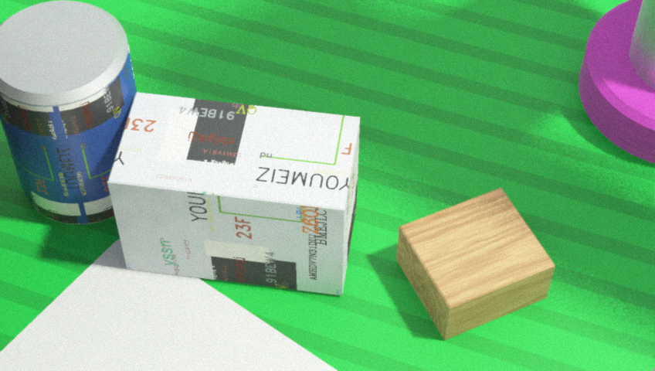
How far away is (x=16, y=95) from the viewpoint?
0.613 m

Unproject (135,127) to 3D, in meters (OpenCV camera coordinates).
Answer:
(-0.099, -0.030, 0.635)

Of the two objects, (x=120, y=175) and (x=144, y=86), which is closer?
(x=120, y=175)

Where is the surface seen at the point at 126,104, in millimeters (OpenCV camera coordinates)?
(-106, -42, 646)

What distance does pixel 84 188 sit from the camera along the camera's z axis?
0.667 meters

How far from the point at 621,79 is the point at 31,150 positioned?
1.109 feet

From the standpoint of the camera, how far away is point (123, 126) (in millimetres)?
652

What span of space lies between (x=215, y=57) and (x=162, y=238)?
169 millimetres

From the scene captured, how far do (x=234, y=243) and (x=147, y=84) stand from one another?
164 mm

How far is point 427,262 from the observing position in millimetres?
643

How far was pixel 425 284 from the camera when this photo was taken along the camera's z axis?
649 mm

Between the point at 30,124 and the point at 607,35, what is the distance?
1.131 feet

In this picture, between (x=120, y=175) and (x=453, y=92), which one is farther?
(x=453, y=92)

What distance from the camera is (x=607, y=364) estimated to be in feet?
2.115

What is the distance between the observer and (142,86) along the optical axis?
76.2cm

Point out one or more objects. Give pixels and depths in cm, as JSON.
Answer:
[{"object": "block", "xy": [473, 263], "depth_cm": 64.3}]

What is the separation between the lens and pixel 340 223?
2.016ft

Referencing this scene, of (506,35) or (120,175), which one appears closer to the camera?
(120,175)
